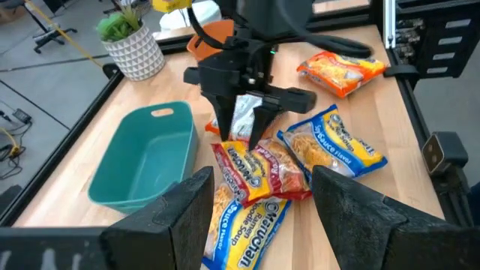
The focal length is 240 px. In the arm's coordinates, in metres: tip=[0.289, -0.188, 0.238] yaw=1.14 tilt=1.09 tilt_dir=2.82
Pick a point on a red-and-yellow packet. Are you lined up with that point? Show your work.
Red-and-yellow packet: pixel (268, 166)
Going straight down, the gripper lands: below the image
Gap right in the image ≈ -0.012 m
Gap up in the image ≈ 0.142 m
Image right, in the arm's axes = (cos(yaw), sin(yaw)) = (cos(1.14), sin(1.14)) = (0.418, 0.909)
Image up, in the arm's axes = (-sin(yaw), cos(yaw)) = (-0.909, 0.418)
Move = gap right · image right + gap up · image up = -0.012 · (0.418, 0.909) + 0.142 · (-0.909, 0.418) = (-0.134, 0.048) m
Goal = tip + move = (0.289, -0.188) + (-0.134, 0.048) = (0.155, -0.140) m
Length of the move = √((-0.134)² + 0.048²) = 0.142 m
Lined up (within 0.02 m)? 0.142 ≥ 0.02, so no
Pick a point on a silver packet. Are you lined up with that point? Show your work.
Silver packet: pixel (243, 117)
Going straight down, the gripper lands: below the image
Gap right in the image ≈ -0.052 m
Gap up in the image ≈ 0.276 m
Image right, in the arm's axes = (cos(yaw), sin(yaw)) = (cos(1.14), sin(1.14)) = (0.418, 0.909)
Image up, in the arm's axes = (-sin(yaw), cos(yaw)) = (-0.909, 0.418)
Move = gap right · image right + gap up · image up = -0.052 · (0.418, 0.909) + 0.276 · (-0.909, 0.418) = (-0.273, 0.068) m
Goal = tip + move = (0.289, -0.188) + (-0.273, 0.068) = (0.016, -0.120) m
Length of the move = √((-0.273)² + 0.068²) = 0.281 m
Lined up (within 0.02 m)? 0.281 ≥ 0.02, so no
